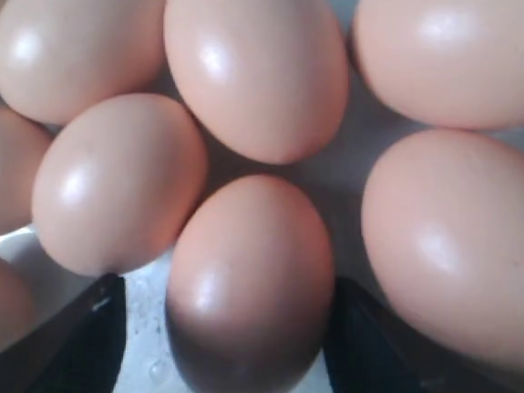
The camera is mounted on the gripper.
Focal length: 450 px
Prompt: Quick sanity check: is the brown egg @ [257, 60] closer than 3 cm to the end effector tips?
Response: nope

